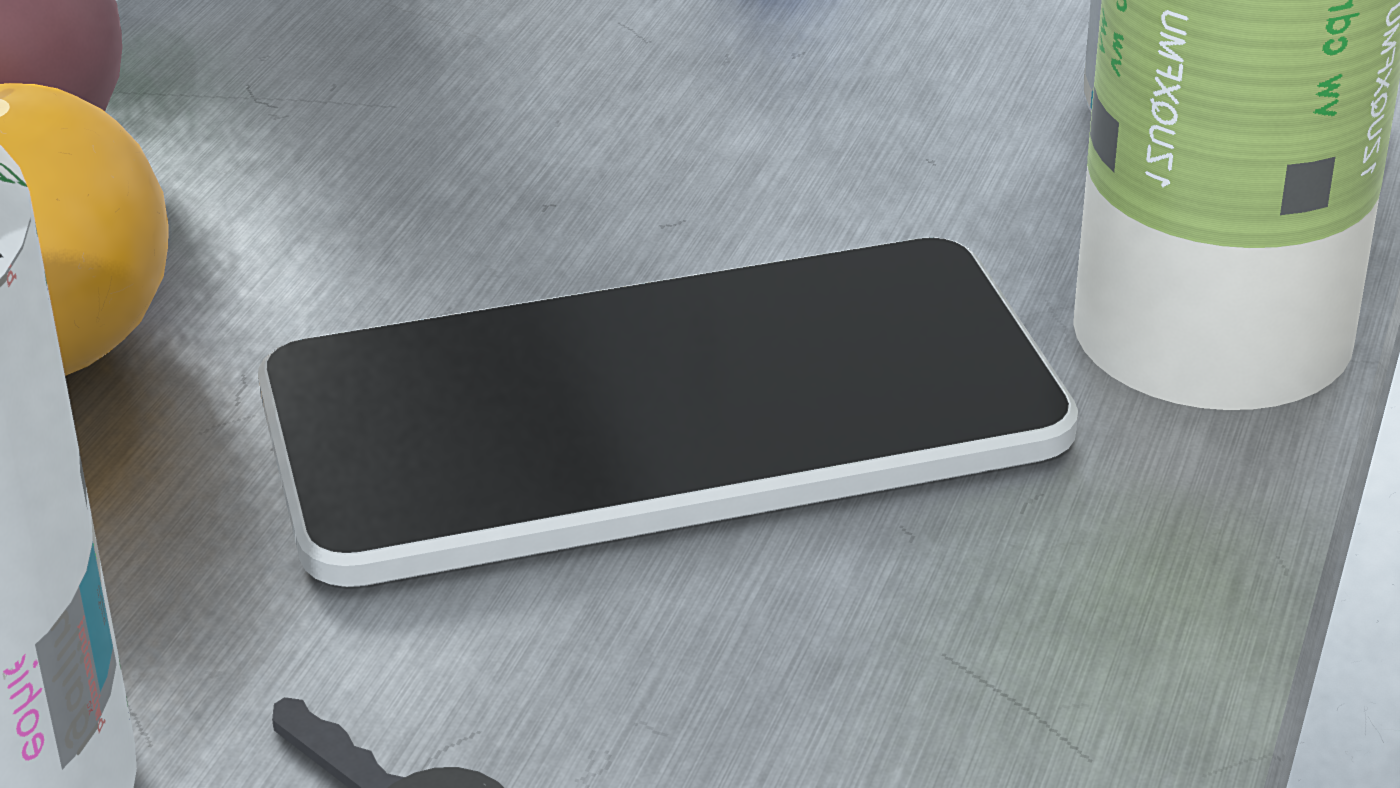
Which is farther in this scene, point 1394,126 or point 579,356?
point 1394,126

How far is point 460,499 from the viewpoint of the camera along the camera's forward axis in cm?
50.3

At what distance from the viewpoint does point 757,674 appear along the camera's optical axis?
1.553ft

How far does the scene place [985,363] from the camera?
1.763ft

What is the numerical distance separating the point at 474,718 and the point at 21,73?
204 millimetres

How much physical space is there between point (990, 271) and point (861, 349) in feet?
0.172

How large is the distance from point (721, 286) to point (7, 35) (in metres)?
0.168

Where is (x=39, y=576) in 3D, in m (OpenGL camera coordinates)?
(-0.100, -0.028, -0.394)

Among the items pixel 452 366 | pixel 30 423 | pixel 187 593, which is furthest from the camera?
pixel 452 366

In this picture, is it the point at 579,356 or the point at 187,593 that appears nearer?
the point at 187,593

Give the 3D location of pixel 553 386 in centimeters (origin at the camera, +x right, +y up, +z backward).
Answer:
(-3.0, 0.2, -53.2)

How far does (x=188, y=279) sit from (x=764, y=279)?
0.130 m

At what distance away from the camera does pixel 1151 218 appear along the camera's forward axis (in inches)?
20.41

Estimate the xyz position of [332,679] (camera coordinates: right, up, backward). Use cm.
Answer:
(-6.7, -5.2, -47.4)

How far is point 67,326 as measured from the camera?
1.714 ft

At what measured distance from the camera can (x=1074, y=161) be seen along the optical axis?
61.8 cm

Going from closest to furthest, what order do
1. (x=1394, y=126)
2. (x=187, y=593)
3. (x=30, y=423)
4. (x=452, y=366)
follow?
(x=30, y=423)
(x=187, y=593)
(x=452, y=366)
(x=1394, y=126)

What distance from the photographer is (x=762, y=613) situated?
0.487 m

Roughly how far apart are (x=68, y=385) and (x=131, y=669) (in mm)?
94

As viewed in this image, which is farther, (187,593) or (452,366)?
(452,366)

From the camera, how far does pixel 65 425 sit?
1.311 feet

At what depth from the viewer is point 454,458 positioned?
1.684 feet

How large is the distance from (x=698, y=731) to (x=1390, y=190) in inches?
9.52
